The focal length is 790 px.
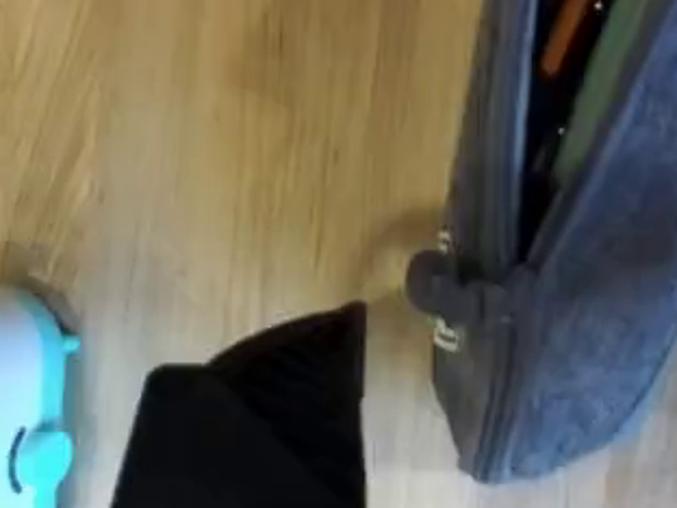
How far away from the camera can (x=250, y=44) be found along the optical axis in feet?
1.075

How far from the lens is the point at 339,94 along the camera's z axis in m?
0.313

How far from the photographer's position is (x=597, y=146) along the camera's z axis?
0.640 feet

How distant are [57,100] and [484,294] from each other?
24.4cm

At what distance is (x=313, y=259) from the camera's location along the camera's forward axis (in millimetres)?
316

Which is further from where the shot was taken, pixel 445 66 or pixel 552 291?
pixel 445 66

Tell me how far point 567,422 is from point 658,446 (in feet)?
0.220

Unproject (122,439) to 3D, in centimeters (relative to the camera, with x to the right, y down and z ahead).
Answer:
(-9.5, 8.2, 34.7)

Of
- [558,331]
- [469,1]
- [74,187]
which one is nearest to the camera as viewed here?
[558,331]

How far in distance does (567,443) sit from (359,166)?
0.134 m

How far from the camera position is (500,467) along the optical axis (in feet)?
0.723

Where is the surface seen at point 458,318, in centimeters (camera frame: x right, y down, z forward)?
(3.1, 1.7, 20.3)

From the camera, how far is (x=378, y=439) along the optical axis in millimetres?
305

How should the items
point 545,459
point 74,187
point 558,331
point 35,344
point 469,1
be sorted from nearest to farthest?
point 558,331 → point 545,459 → point 469,1 → point 35,344 → point 74,187

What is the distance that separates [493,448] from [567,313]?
0.046m

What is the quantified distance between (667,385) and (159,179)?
21.8 centimetres

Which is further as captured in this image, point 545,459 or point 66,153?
point 66,153

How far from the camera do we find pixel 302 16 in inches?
12.57

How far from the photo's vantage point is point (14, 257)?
14.54 inches

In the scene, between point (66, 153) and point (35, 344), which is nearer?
point (35, 344)

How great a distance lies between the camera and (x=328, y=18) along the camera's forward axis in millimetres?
315

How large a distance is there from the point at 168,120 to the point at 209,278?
0.070 metres

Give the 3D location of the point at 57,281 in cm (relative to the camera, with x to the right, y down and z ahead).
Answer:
(-12.6, 1.3, 36.1)
